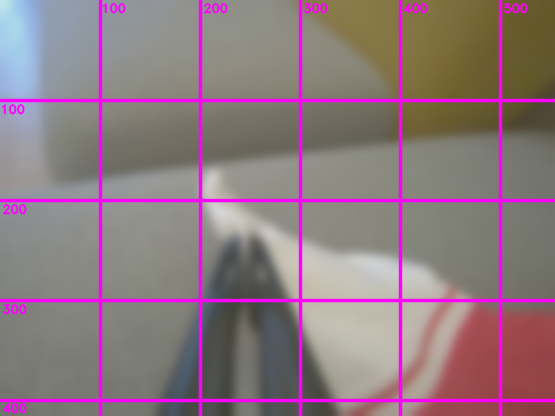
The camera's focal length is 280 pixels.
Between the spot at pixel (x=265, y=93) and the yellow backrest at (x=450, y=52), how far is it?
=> 33.3 centimetres
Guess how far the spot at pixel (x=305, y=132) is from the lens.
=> 43.8 centimetres
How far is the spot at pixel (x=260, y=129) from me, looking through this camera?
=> 39.7 centimetres
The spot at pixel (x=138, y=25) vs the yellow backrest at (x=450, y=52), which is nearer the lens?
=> the spot at pixel (x=138, y=25)
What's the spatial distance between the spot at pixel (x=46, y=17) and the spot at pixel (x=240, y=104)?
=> 38.0 centimetres
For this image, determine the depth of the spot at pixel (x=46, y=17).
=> 42.2 centimetres
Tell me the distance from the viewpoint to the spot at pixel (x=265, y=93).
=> 40.0 centimetres
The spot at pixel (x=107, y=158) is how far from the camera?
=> 31.3 centimetres
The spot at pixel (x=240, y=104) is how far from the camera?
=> 37.9 centimetres
